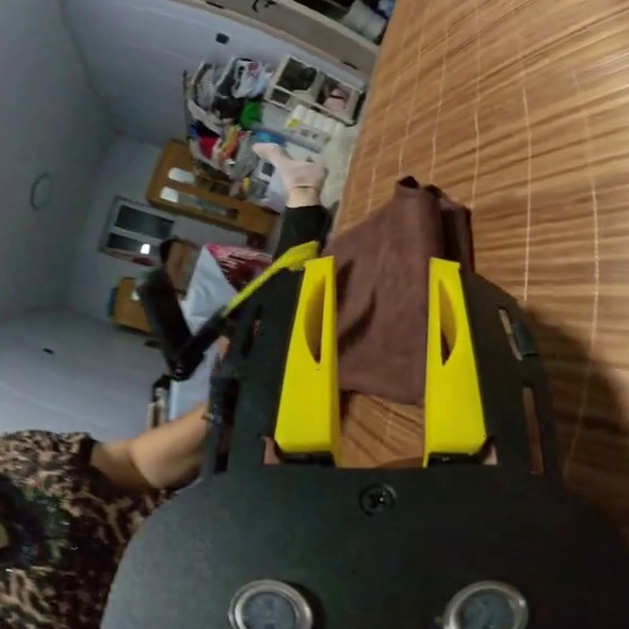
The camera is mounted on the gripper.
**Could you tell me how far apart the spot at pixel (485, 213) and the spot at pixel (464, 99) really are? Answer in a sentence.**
My estimate is 7 inches.

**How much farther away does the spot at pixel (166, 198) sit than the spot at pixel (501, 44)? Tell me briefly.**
Around 158 inches deeper.

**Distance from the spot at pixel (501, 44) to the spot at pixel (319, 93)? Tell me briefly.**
98 inches

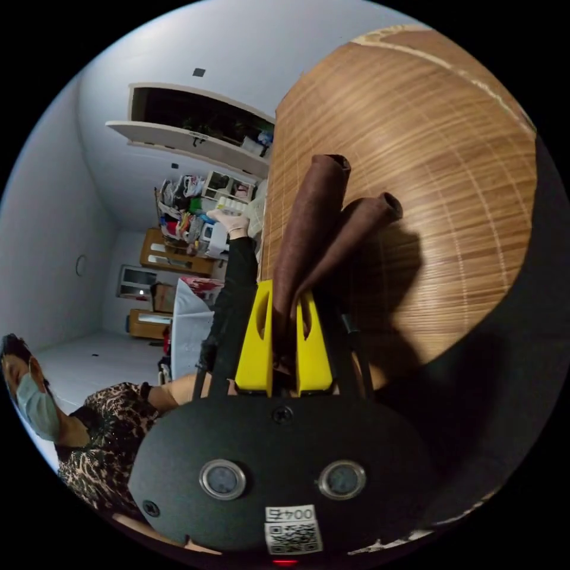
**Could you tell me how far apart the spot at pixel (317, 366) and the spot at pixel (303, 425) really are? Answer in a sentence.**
My estimate is 1 inch.

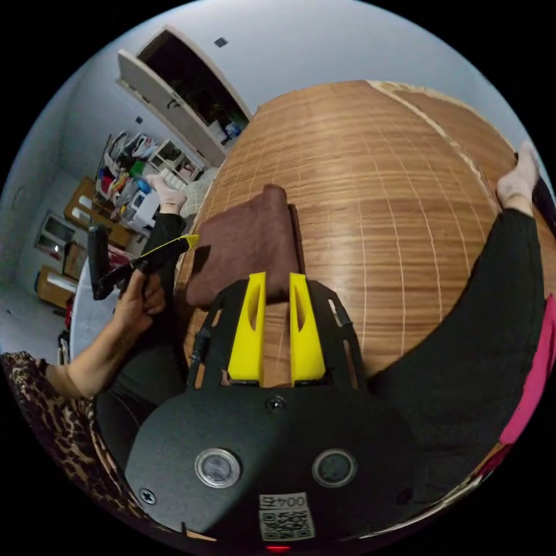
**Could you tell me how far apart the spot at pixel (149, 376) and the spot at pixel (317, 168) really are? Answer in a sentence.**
My estimate is 24 inches.

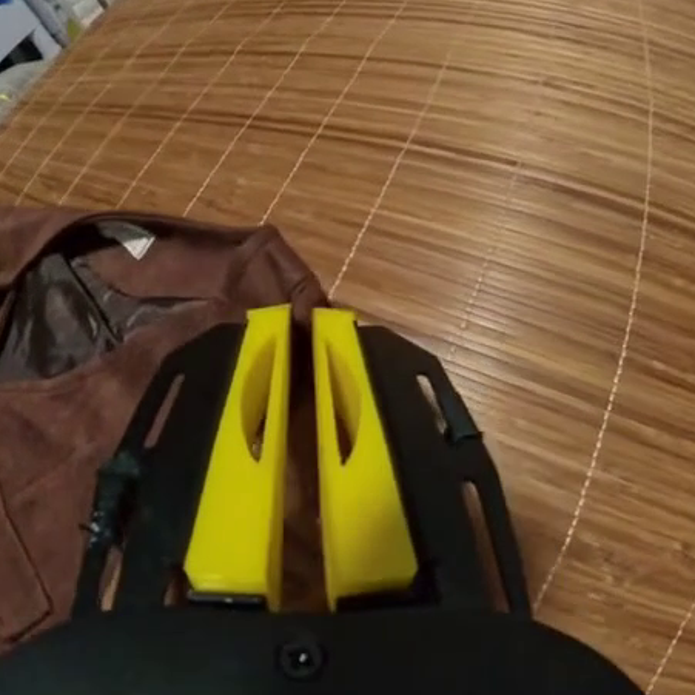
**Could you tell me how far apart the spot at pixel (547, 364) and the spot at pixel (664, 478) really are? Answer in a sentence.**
My estimate is 3 inches.

